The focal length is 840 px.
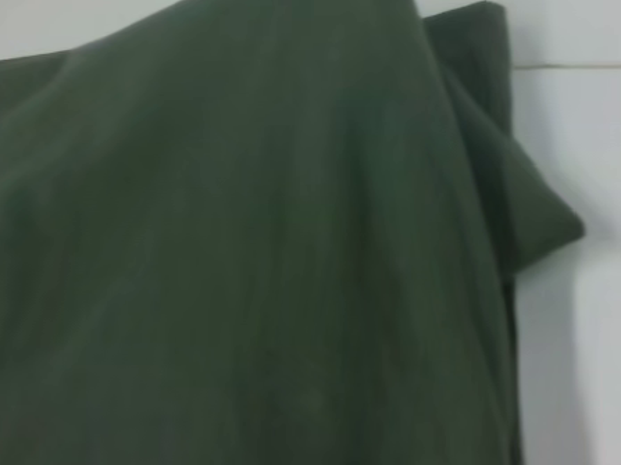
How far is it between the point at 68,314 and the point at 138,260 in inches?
1.10

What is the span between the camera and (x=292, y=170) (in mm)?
271

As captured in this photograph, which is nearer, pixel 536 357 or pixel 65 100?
pixel 536 357

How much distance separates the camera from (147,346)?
252mm

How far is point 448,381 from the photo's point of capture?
0.746 feet

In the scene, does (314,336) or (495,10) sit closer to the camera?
(314,336)

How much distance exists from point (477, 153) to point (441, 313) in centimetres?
5.6

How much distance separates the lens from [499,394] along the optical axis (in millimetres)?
226

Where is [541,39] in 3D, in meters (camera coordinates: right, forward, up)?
(0.082, 0.306, 0.069)

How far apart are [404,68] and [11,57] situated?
18.3 cm

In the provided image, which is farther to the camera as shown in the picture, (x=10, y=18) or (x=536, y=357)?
(x=10, y=18)

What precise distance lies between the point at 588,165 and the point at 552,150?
0.01m

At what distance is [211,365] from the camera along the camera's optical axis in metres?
0.24

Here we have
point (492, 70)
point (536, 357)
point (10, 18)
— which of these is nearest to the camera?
point (536, 357)

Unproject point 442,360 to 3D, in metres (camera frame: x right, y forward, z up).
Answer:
(0.036, 0.230, -0.035)

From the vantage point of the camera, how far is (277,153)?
0.28 m

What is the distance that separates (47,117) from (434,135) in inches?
6.02

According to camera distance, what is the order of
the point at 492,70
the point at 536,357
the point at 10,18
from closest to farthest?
the point at 536,357
the point at 492,70
the point at 10,18

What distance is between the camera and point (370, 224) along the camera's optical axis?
0.26 meters

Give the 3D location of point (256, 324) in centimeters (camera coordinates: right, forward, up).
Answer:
(-1.6, 24.7, -2.7)

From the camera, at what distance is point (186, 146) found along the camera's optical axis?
29.0 cm

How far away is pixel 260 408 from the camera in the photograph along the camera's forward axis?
23.3 cm

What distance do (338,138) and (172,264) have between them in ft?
0.22
